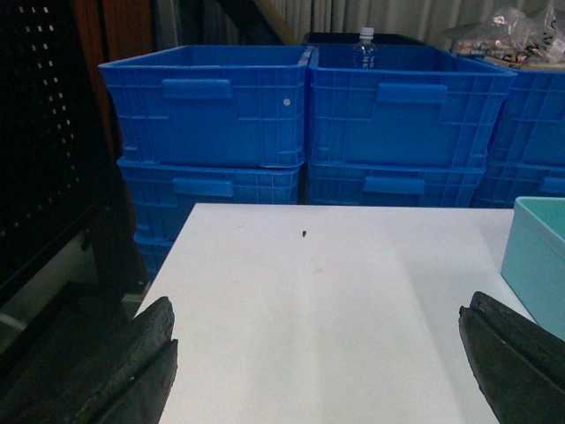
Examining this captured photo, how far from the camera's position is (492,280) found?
43.9cm

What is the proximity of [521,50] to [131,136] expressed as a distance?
2.571 feet

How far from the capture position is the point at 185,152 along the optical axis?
1.921 feet

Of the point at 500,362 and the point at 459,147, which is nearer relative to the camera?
the point at 500,362

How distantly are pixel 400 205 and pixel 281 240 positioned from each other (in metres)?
0.253

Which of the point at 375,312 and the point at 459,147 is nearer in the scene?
the point at 375,312

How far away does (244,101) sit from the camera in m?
0.534

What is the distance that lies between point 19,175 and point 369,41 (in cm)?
82.8

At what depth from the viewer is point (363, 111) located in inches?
22.30

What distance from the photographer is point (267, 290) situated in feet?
1.392

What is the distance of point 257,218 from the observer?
0.559m

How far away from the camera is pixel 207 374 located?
0.324m

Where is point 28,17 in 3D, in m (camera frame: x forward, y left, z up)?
(0.742, 0.548, 0.425)

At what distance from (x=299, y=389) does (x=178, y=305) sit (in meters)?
0.170

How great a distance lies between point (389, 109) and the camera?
1.835 feet

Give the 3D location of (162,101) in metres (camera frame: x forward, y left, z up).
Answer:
(0.543, 0.196, 0.183)

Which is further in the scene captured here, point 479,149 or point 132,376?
point 479,149

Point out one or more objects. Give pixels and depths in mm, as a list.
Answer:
- dark perforated panel (43,132): 807 mm
